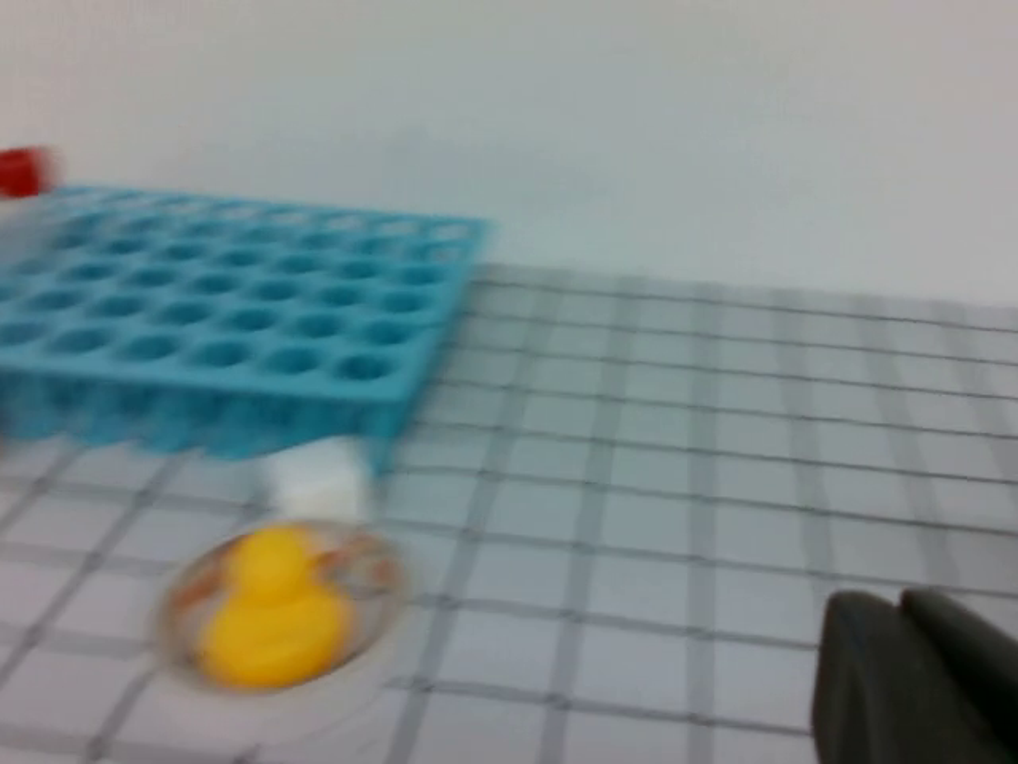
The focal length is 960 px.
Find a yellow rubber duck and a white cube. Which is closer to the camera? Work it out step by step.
Yellow rubber duck: pixel (280, 627), depth: about 31.2 cm
White cube: pixel (320, 481), depth: about 37.5 cm
Compare the depths: 31.2 < 37.5
Closer: yellow rubber duck
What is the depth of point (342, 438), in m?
0.397
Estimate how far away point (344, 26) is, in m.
0.572
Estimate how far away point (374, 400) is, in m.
0.392
